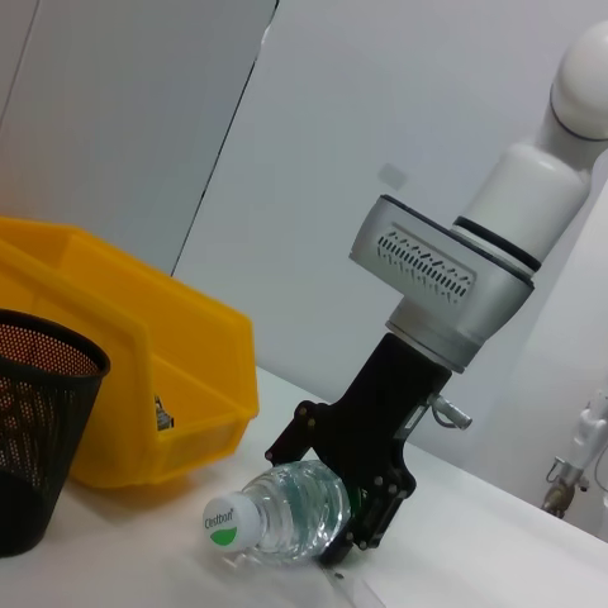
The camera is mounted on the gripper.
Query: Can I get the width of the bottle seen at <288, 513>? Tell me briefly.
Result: Best guess: 6.1 centimetres.
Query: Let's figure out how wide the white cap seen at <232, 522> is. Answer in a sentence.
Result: I'd say 3.2 centimetres.
